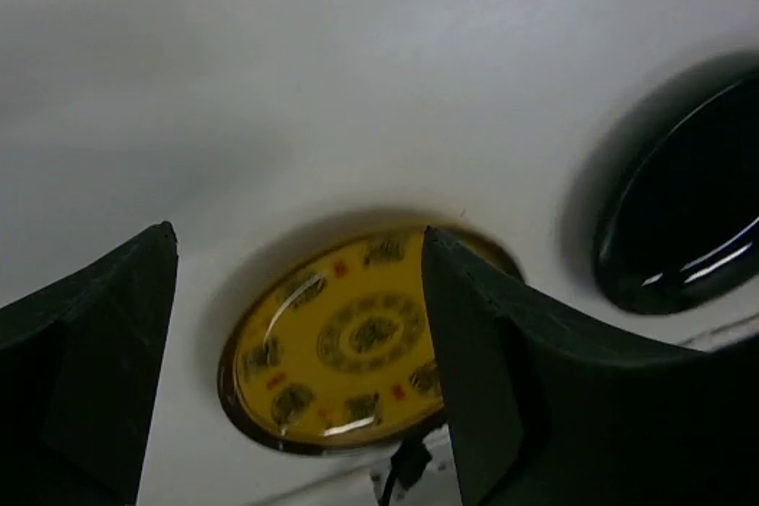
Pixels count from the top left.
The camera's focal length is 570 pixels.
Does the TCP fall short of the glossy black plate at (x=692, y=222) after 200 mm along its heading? No.
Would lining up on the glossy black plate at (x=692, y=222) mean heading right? Yes.
